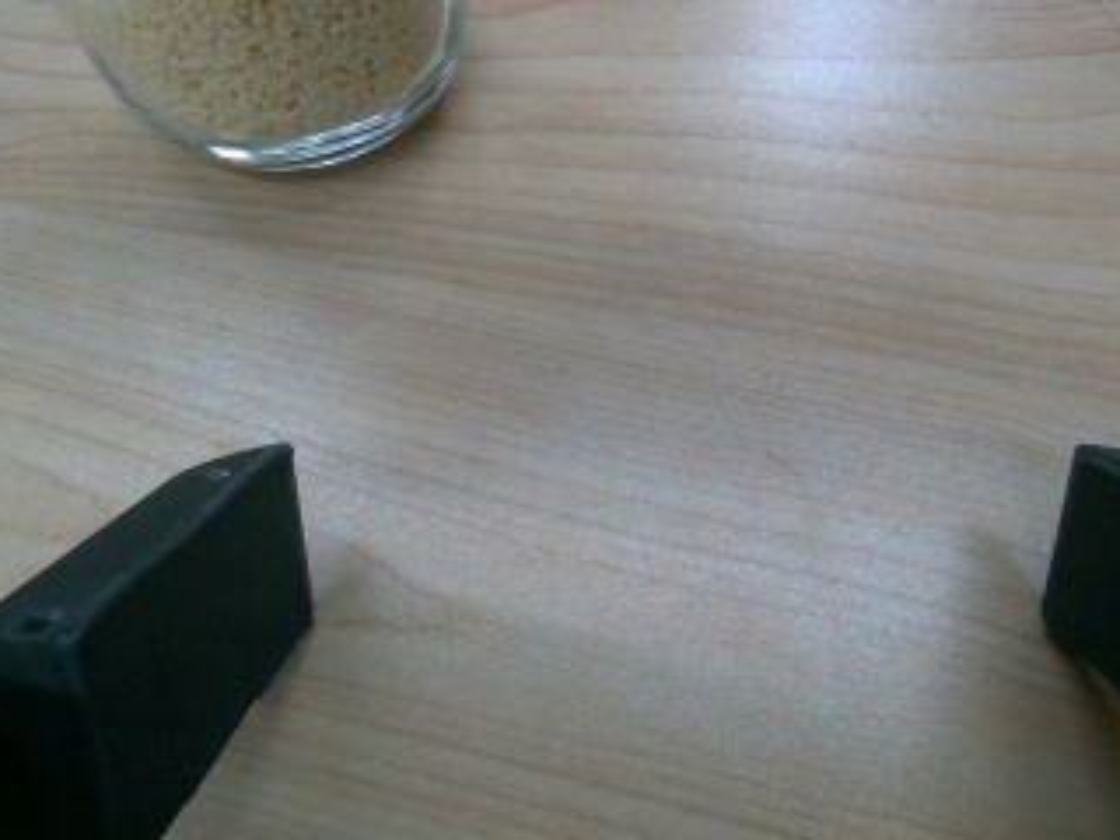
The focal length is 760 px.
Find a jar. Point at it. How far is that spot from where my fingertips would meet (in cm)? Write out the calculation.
Where the fingertips would meet: pixel (671, 463), depth: about 11.2 cm
Jar: pixel (281, 82), depth: about 10.7 cm
Forward = object depth - fingertip depth = 10.7 - 11.2 = -0.5 cm
Right of the fingertips: about -5.5 cm
Down from the fingertips: about -5.4 cm
Total distance = sqrt(forward^2 + right^2 + down^2) = sqrt((-0.5)^2 + (-5.5)^2 + (-5.4)^2) = 7.7 cm
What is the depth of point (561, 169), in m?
0.130
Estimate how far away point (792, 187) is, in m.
0.128
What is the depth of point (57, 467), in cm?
10.5
